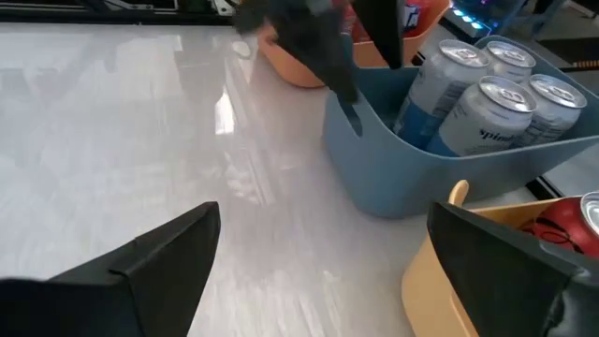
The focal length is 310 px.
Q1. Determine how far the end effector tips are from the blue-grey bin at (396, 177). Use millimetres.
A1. 167 mm

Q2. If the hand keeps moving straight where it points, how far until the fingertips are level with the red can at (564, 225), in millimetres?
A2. 88 mm

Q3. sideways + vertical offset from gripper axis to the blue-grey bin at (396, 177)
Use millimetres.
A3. Right 72 mm / down 43 mm

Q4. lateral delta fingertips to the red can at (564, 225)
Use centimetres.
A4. Right 17.5 cm

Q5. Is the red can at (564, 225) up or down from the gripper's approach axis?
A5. Down

